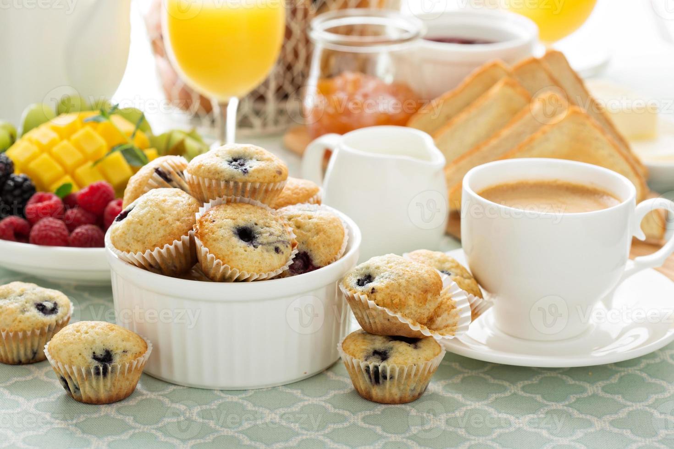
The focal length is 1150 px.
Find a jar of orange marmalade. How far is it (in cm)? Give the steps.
Pixel: (359, 71)
Edge pixels: (334, 131), (385, 10)
Apparent span = sqrt((385 - 334)**2 + (131 - 10)**2) = 131 px
Physical span ~ 8.3 cm
Depth = focal length * physical span / apparent span = 1150 * 8.3 / 131 = 72.9 cm
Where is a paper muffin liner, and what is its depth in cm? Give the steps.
Pixel: (404, 323)
Edge pixels: (354, 315), (470, 318)
Apparent span = sqrt((470 - 354)**2 + (318 - 315)**2) = 116 px
Physical span ~ 4.9 cm
Depth = focal length * physical span / apparent span = 1150 * 4.9 / 116 = 48.6 cm
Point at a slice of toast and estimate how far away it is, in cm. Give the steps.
Pixel: (579, 146)
Edge pixels: (533, 134), (644, 178)
Apparent span = sqrt((644 - 533)**2 + (178 - 134)**2) = 119 px
Physical span ~ 7.0 cm
Depth = focal length * physical span / apparent span = 1150 * 7.0 / 119 = 67.6 cm
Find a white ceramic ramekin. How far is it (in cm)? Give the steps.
Pixel: (237, 324)
Edge pixels: (120, 324), (348, 322)
Apparent span = sqrt((348 - 120)**2 + (324 - 322)**2) = 228 px
Physical span ~ 9.9 cm
Depth = focal length * physical span / apparent span = 1150 * 9.9 / 228 = 49.9 cm
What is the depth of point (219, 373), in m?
0.50
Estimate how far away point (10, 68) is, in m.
0.70
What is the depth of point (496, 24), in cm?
81.5
